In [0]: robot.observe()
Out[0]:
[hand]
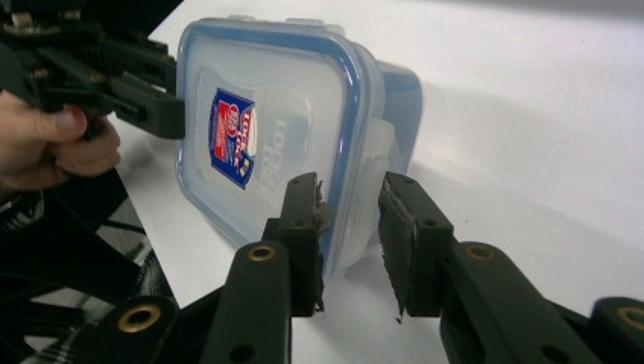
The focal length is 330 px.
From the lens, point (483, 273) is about 2.5 inches away.
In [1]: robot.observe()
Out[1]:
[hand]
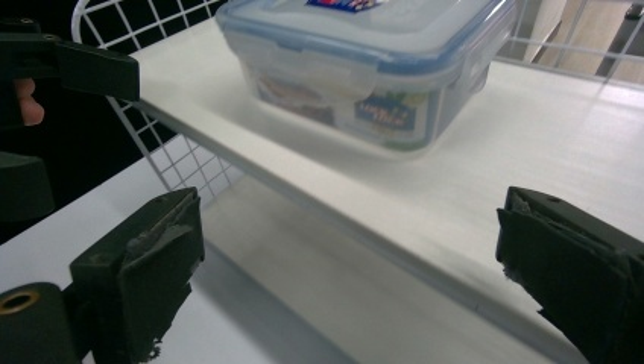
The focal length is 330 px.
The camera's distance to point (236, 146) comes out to 6.5 inches.
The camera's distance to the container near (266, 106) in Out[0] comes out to 4.9 inches.
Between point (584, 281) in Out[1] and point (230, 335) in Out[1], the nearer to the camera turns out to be point (584, 281) in Out[1].
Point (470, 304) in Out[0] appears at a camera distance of 2.4 inches.
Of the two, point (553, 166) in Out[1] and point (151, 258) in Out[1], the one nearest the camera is point (151, 258) in Out[1].
